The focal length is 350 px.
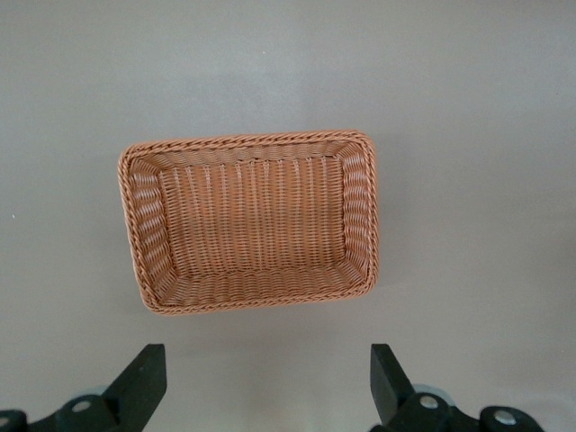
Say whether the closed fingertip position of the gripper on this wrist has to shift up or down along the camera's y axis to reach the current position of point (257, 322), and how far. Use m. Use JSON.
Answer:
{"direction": "down", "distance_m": 0.109}

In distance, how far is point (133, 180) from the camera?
468 millimetres

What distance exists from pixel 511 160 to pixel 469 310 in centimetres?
26.5

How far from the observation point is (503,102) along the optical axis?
54.3 centimetres

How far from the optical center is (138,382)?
0.12 meters

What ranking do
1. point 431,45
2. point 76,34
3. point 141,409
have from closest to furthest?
point 141,409 → point 76,34 → point 431,45

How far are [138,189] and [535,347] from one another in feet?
2.43

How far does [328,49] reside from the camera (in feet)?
1.65

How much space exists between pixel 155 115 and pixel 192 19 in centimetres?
14.2

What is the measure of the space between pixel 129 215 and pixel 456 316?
0.56m

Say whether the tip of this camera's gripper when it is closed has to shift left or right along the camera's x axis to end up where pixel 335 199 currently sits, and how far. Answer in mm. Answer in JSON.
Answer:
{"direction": "right", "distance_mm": 79}

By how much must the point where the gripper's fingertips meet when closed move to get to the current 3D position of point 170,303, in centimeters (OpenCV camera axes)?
(-16.3, 5.8, 33.6)

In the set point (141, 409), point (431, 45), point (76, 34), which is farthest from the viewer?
point (431, 45)

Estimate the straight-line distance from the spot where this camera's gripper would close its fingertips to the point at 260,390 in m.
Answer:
0.50

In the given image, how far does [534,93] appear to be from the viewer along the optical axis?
21.42 inches

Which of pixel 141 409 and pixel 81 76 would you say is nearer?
pixel 141 409

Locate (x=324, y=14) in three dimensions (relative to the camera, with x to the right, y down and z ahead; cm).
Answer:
(4.8, -29.3, 49.4)

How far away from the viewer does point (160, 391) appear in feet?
0.48

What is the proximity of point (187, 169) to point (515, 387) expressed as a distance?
71.4cm

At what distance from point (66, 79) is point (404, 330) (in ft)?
2.15

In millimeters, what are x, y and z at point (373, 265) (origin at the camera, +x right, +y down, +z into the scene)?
(121, 67, 508)

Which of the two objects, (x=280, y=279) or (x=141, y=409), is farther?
(x=280, y=279)

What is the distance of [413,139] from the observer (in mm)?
542

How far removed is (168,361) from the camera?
0.58m

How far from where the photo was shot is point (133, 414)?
120 mm

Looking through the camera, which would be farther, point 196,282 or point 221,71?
point 196,282

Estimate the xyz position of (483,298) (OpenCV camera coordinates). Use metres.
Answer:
(0.340, 0.138, 0.611)
